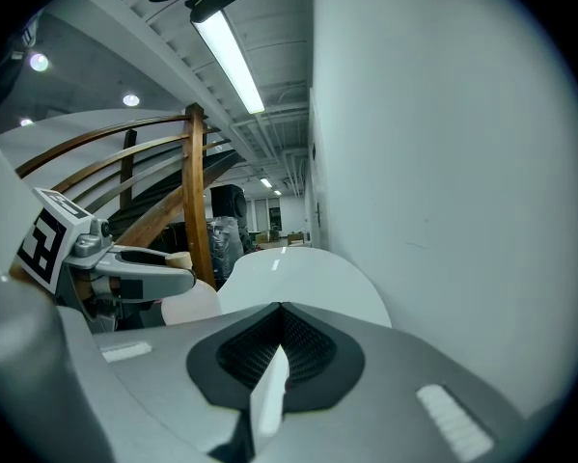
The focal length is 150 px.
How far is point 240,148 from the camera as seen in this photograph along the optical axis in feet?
7.341

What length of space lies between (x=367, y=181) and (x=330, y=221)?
640 millimetres

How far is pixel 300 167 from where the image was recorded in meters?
3.106

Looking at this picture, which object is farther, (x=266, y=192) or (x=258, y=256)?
(x=266, y=192)

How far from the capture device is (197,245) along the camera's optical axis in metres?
1.210

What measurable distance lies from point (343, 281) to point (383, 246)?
0.600 ft

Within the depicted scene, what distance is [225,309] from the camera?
1.195 ft

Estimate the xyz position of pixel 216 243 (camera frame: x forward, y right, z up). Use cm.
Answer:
(163.4, -85.7, -14.1)

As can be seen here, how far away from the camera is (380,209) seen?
363mm

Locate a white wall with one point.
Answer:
(439,181)

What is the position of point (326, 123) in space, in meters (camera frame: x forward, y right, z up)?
(0.812, 0.243, 0.684)

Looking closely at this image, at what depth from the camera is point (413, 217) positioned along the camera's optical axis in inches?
9.28

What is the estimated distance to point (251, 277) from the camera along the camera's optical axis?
0.583 metres

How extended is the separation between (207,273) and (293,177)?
2997 millimetres

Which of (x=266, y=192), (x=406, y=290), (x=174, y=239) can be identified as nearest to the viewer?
(x=406, y=290)

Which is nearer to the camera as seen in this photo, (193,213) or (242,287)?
(242,287)

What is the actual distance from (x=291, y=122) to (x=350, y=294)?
2192 mm

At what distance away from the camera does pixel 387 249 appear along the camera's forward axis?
0.338 m
